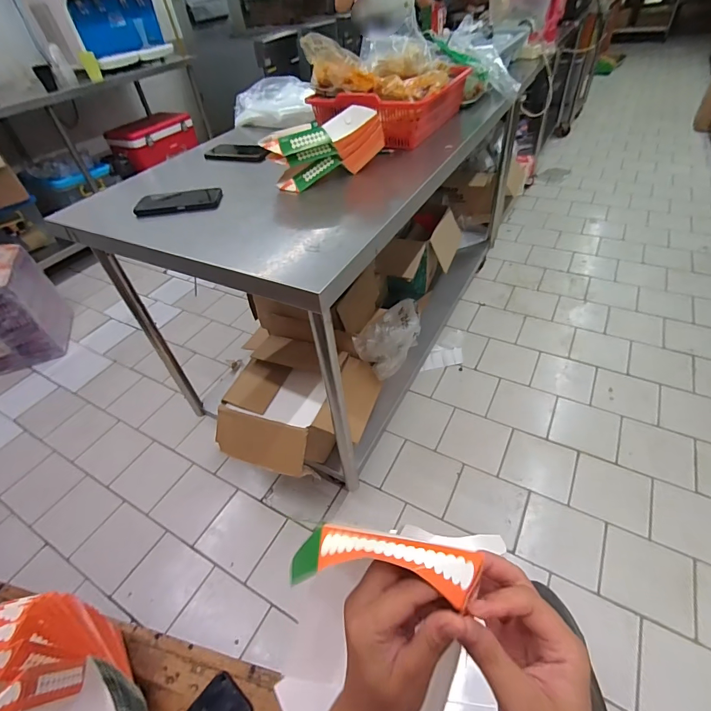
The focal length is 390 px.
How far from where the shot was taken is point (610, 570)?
1.02m

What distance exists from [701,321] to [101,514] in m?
2.45

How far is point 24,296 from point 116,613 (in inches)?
57.21

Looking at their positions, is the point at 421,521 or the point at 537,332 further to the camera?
the point at 537,332

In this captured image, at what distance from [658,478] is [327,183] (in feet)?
4.20

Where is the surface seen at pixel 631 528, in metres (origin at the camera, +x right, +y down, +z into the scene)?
(0.768, 0.481, 1.085)

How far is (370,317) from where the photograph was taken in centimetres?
136.9

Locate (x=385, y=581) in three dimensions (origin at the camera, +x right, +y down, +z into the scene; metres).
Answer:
(0.019, 0.147, 0.253)

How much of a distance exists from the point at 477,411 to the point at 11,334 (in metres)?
2.09

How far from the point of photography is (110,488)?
1.37 m

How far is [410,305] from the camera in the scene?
1.19 metres

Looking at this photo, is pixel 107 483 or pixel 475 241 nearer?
pixel 107 483

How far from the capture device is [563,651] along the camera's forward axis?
0.23 metres

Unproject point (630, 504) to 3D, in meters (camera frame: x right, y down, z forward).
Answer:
(0.800, 0.434, 1.135)

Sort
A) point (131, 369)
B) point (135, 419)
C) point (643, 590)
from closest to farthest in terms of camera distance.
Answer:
point (643, 590) < point (135, 419) < point (131, 369)

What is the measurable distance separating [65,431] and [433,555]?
5.961ft

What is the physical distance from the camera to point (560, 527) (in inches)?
43.71

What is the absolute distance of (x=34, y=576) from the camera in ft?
3.84

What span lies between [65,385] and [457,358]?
173.9 centimetres

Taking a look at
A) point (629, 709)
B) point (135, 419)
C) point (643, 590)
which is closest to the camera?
point (629, 709)

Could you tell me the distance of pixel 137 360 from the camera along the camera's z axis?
1.82m

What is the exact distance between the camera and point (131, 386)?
5.570 feet

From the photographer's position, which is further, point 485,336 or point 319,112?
point 485,336
